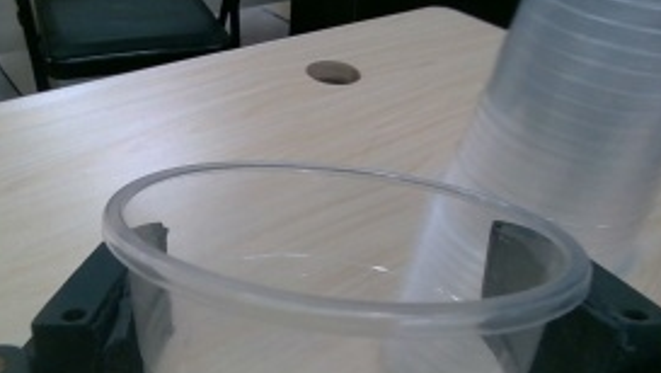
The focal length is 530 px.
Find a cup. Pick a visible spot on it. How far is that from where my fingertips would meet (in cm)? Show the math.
Where the fingertips would meet: at (318, 260), depth ≈ 11.4 cm
Cup: at (335, 354), depth ≈ 6.0 cm
Forward = object depth - fingertip depth = 6.0 - 11.4 = -5.4 cm
Right of the fingertips ≈ -0.3 cm
Down from the fingertips ≈ 0.7 cm
Total distance = √(forward² + right² + down²) = √((-5.4)² + (-0.3)² + 0.7²) = 5.5 cm
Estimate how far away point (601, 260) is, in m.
0.163
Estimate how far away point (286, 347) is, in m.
0.061
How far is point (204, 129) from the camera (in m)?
0.385
